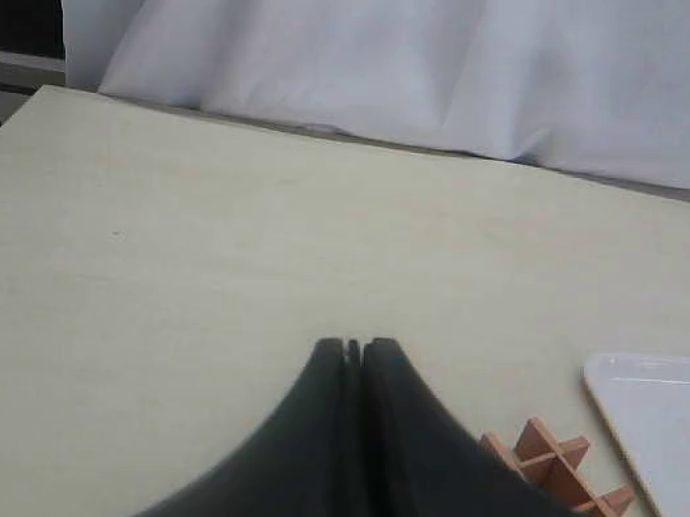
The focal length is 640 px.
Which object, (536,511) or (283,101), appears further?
(283,101)

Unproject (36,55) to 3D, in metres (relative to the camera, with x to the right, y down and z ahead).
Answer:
(-0.344, -0.227, 0.732)

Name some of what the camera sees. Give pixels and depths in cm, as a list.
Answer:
- puzzle [554, 466]: 32.2 cm

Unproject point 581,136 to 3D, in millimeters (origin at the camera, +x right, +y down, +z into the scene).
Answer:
(256, -132, 689)

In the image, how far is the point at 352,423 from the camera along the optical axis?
3.79 inches

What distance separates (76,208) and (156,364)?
17.4 cm

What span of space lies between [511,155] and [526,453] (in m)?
0.432

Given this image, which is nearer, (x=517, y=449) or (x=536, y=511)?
(x=536, y=511)

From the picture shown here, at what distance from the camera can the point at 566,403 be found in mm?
396

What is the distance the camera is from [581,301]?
0.493 metres

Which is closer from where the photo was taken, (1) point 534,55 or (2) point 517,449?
(2) point 517,449

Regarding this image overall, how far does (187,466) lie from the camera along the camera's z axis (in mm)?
315

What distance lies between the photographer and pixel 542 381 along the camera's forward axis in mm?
409

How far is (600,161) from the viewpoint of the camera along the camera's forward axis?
27.68 inches

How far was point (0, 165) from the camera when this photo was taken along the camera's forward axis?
511mm

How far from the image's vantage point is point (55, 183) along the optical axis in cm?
50.3

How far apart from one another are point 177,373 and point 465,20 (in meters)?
0.449

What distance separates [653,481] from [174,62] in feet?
1.830
